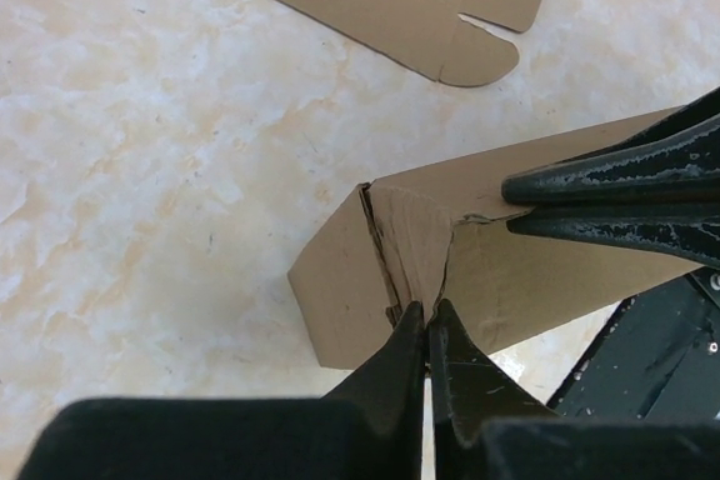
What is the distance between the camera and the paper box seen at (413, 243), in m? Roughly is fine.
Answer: It's 0.15 m away.
